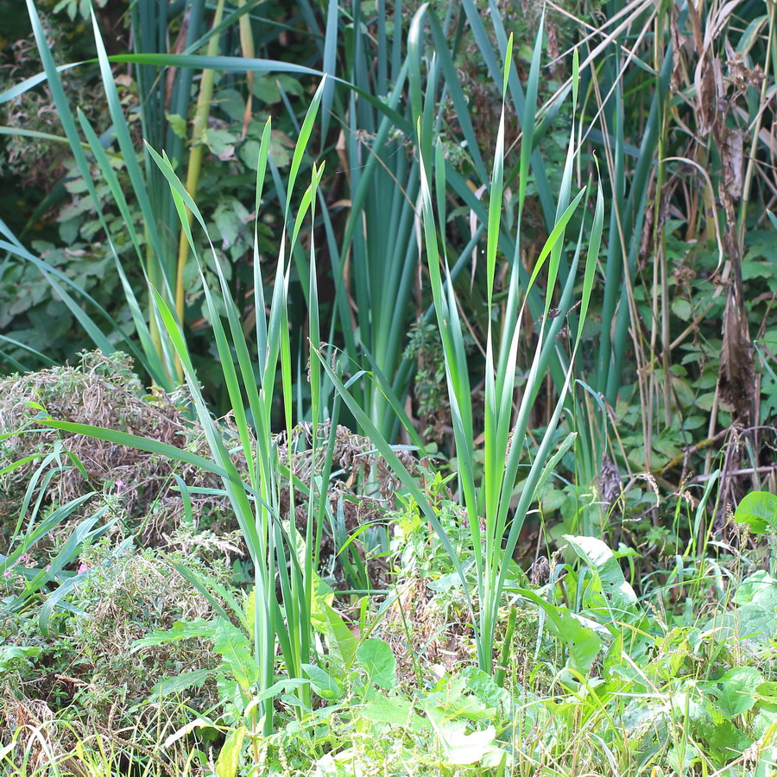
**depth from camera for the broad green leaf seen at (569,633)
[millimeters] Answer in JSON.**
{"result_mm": 2703}

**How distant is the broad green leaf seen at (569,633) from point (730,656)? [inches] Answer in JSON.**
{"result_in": 17.6}

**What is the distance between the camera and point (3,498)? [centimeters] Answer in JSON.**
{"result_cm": 341.5}

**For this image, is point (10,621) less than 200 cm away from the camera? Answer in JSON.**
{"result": false}

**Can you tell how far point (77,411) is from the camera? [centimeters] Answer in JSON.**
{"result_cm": 350.2}

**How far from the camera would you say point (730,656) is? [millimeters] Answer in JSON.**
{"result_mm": 2888}

